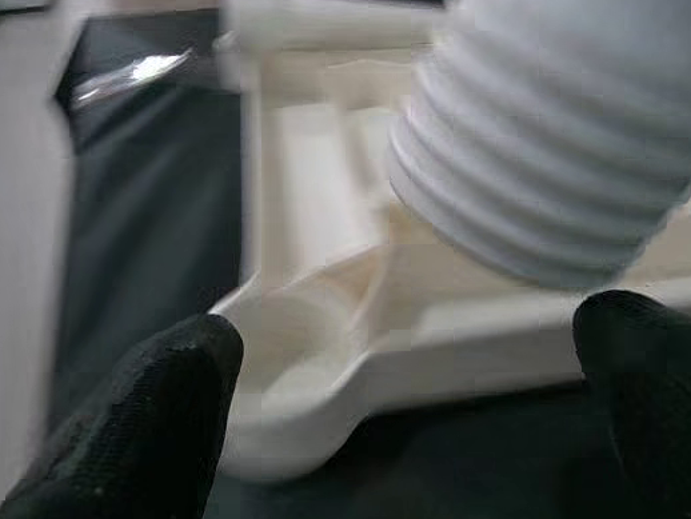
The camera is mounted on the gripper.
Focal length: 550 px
Q: Camera-to-spot at <274, 195> range?
(A) 0.569 m
(B) 0.249 m
(C) 0.376 m
A: (B) 0.249 m
Q: Camera-to-spot at <116, 342> range?
(A) 0.727 m
(B) 0.381 m
(C) 1.388 m
(D) 0.199 m
A: (D) 0.199 m
Q: Camera-to-spot at <359, 483> range?
(A) 0.050 m
(B) 0.090 m
(C) 0.161 m
(D) 0.289 m
A: (C) 0.161 m
Q: Camera-to-spot at <555, 236> range?
(A) 0.134 m
(B) 0.090 m
(C) 0.060 m
A: (B) 0.090 m
